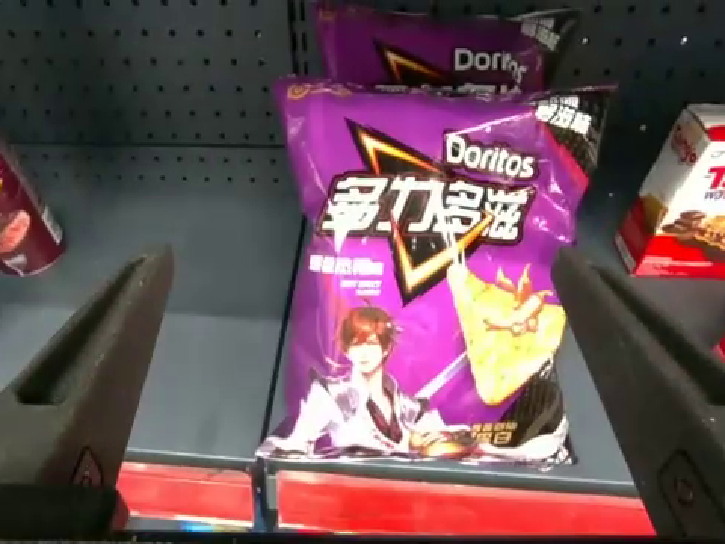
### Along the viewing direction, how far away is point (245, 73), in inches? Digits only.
17.0

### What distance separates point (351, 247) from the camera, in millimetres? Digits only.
281

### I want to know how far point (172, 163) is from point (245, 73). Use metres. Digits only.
0.131

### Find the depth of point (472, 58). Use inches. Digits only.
13.8

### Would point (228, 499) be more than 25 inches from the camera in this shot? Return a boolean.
false

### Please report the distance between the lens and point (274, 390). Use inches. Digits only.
14.9

